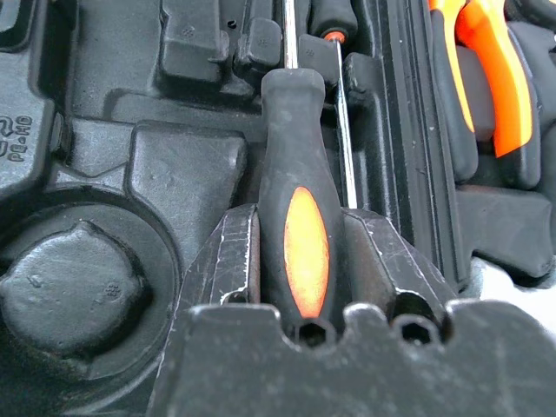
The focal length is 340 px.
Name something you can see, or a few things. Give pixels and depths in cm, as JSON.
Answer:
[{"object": "black tool case", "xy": [26, 148], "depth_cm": 9.7}]

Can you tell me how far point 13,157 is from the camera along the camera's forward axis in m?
0.095

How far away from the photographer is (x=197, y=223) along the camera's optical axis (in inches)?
4.04

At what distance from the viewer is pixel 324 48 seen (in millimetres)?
134

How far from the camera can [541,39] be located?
0.175m

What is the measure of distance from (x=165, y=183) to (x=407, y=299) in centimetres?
7.5

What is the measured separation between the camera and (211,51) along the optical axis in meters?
0.123

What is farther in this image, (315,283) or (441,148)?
(441,148)

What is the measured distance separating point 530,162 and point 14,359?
196 millimetres

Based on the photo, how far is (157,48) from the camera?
0.132m

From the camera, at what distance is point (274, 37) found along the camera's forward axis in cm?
12.8

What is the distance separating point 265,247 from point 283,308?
18 mm

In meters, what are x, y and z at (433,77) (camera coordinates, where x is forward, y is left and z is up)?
(0.139, -0.065, 0.053)

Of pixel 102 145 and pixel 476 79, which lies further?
pixel 476 79

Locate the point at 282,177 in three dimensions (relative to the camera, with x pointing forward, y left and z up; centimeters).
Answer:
(9.9, -0.2, 0.9)

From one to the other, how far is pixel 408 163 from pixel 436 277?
6.6 centimetres

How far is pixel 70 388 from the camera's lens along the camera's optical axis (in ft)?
0.288
